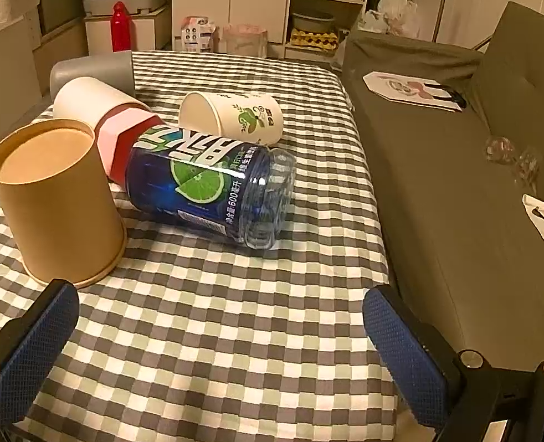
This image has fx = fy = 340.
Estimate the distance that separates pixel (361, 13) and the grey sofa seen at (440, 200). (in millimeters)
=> 1703 mm
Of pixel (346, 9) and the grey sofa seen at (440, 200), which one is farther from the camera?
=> pixel (346, 9)
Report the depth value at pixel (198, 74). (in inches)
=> 18 in
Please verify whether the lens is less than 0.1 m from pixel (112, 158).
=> nope
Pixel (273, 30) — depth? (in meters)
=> 1.80 m
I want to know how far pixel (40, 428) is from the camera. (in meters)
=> 0.13 m
